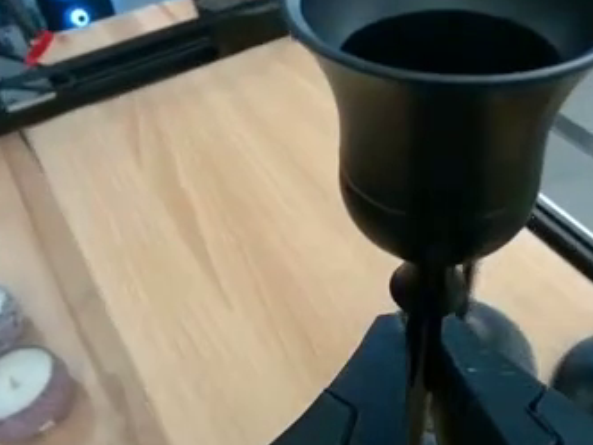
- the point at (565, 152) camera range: 1824mm
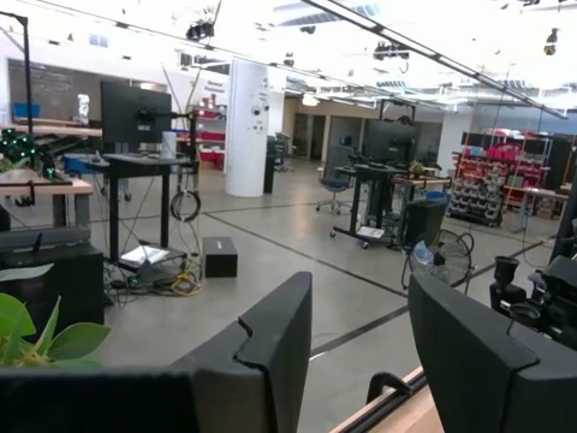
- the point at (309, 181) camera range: 6285mm
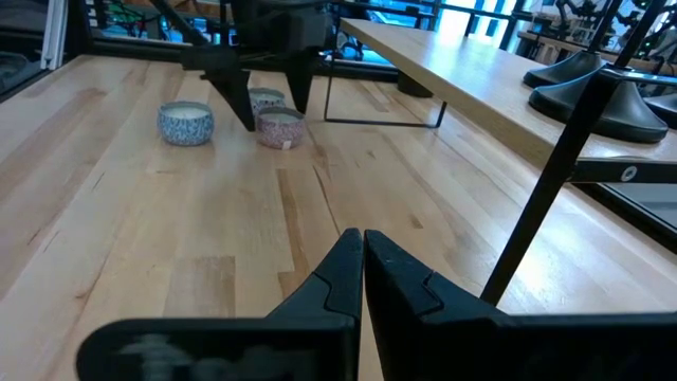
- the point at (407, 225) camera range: 330mm
